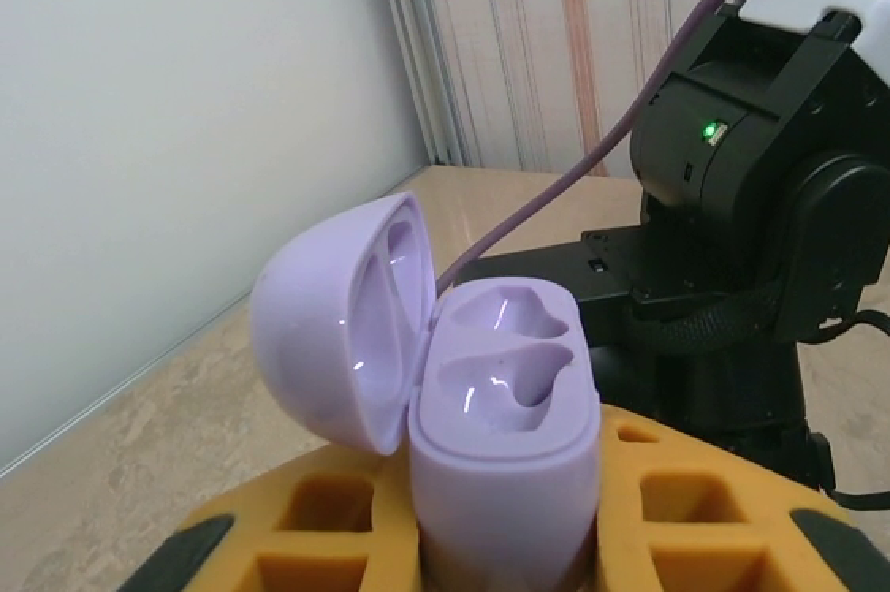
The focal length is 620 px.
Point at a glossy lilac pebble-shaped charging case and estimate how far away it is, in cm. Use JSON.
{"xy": [486, 371], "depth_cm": 7.3}
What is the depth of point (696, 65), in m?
0.22
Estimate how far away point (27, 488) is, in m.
0.48
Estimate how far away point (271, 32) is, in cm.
77.3
